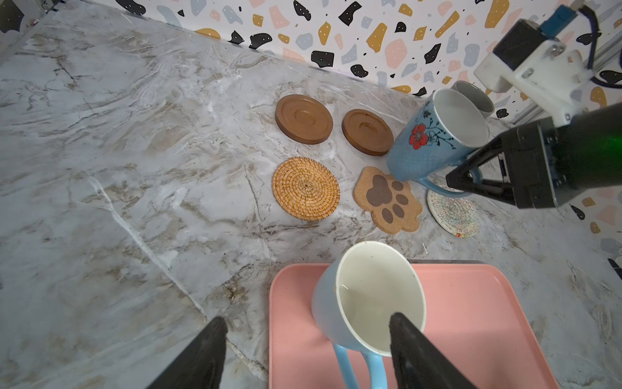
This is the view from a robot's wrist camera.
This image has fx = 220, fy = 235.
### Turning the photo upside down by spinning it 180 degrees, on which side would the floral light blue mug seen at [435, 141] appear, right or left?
left

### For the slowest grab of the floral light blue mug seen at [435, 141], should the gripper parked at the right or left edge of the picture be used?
left

